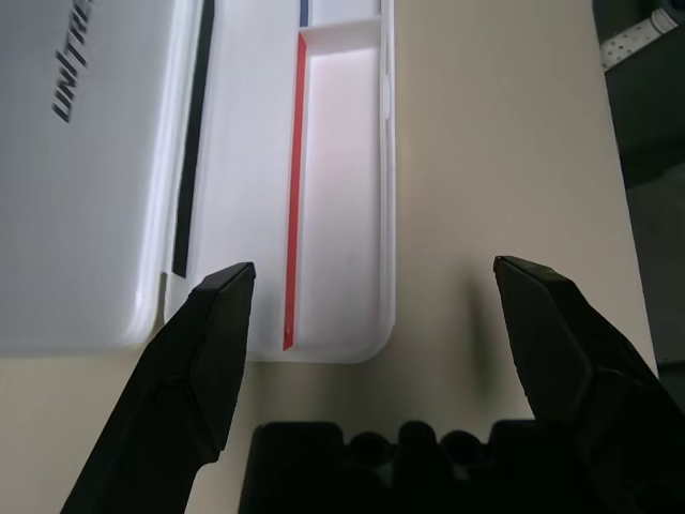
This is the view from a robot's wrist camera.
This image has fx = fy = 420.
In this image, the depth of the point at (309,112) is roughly 18.2 centimetres.
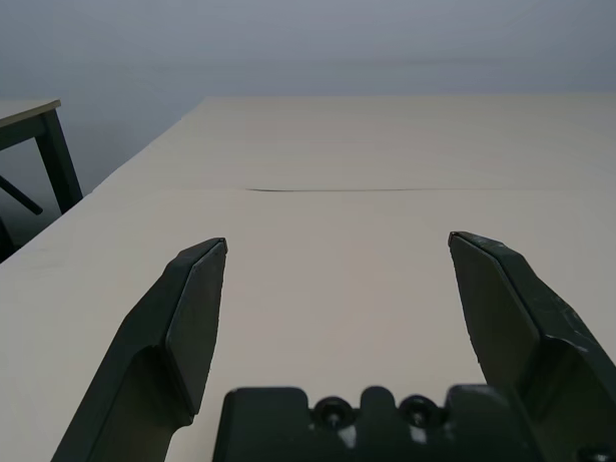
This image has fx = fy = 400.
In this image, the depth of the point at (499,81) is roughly 83.4 centimetres.
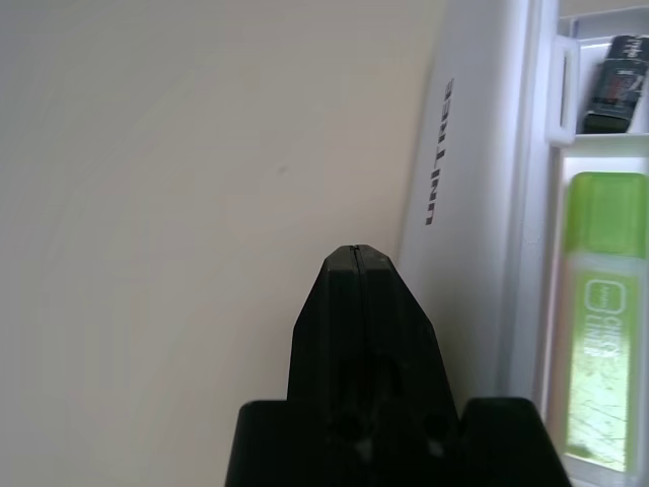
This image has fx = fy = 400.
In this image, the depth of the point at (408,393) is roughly 6.4 centimetres.
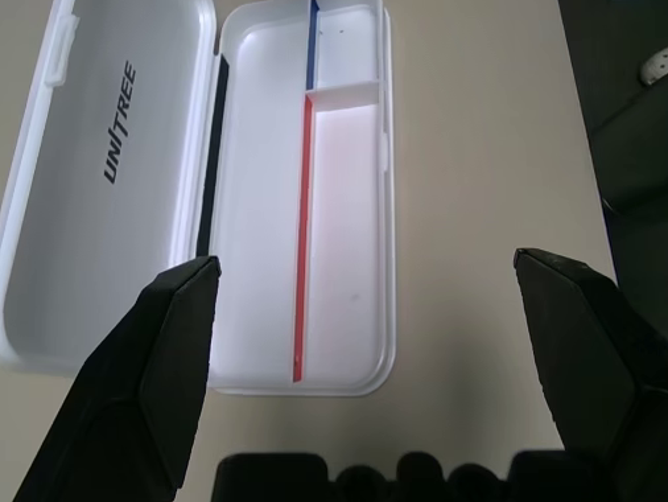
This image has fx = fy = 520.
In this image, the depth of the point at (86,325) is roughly 17.5 centimetres.
